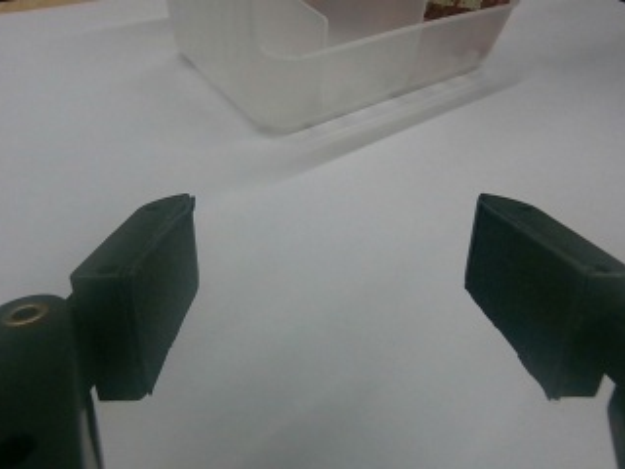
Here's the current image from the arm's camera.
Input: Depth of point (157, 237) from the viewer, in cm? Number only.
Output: 8.2
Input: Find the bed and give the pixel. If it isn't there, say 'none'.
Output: none
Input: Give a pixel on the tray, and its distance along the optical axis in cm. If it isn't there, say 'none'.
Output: (333, 86), 24.2 centimeters
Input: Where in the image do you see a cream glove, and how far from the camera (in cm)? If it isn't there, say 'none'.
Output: none
